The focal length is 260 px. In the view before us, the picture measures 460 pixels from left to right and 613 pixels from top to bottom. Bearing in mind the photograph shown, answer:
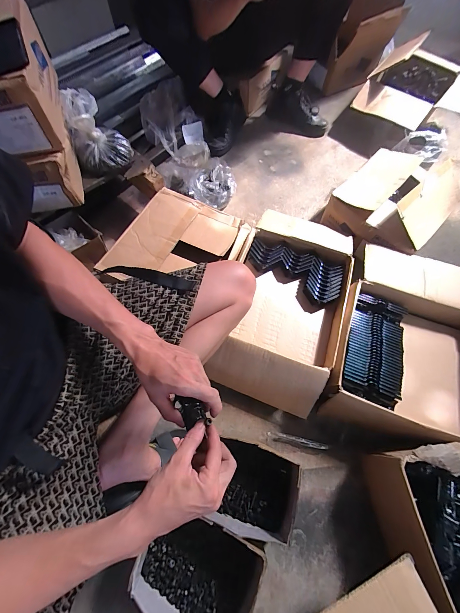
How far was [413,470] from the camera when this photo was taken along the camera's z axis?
0.534 m

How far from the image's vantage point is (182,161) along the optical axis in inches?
38.18

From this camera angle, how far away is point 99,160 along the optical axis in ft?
2.250

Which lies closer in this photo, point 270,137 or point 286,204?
point 286,204

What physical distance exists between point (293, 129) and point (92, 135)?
0.791 metres

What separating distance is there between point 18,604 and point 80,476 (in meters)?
0.165

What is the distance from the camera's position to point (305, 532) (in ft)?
1.789

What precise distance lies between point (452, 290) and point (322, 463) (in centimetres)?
53.9

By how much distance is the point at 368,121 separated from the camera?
1.050 m

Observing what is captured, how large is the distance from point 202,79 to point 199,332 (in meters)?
0.925

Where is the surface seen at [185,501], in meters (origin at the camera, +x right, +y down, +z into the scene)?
(-0.049, 0.215, 0.291)

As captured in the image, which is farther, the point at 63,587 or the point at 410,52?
the point at 410,52

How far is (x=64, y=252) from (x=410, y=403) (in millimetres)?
742

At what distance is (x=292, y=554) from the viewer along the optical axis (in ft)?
1.748

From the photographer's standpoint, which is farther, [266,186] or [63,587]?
[266,186]

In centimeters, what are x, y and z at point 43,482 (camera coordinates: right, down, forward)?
(-26.4, 25.0, 37.4)

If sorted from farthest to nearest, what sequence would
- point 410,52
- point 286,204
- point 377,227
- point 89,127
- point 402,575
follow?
point 410,52 → point 286,204 → point 377,227 → point 89,127 → point 402,575

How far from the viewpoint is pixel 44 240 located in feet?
1.199

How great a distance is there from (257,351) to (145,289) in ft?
0.872

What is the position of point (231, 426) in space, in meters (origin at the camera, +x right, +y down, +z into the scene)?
(0.003, 0.285, 0.628)

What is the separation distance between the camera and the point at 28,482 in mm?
364

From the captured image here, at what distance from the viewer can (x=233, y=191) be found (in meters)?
0.883

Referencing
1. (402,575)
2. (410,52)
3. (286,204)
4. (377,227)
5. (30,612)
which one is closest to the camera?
(30,612)
